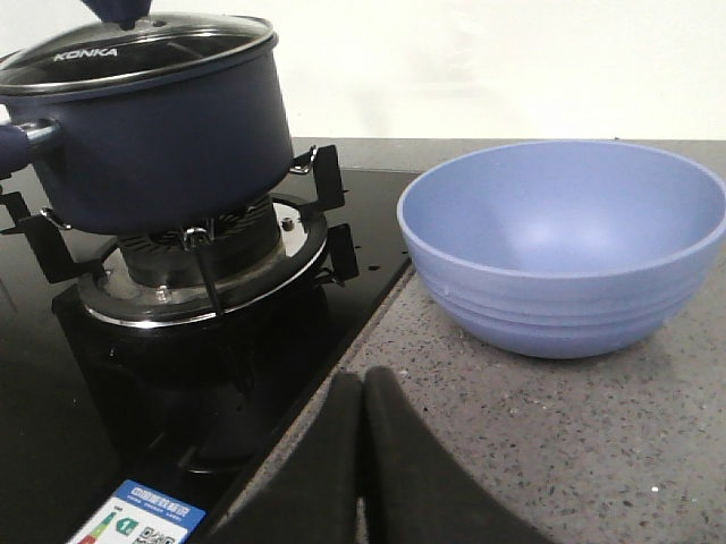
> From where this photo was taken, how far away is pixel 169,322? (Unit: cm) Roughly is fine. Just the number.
34
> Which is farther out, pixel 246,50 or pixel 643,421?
pixel 246,50
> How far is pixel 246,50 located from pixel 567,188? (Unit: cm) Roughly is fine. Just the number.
20
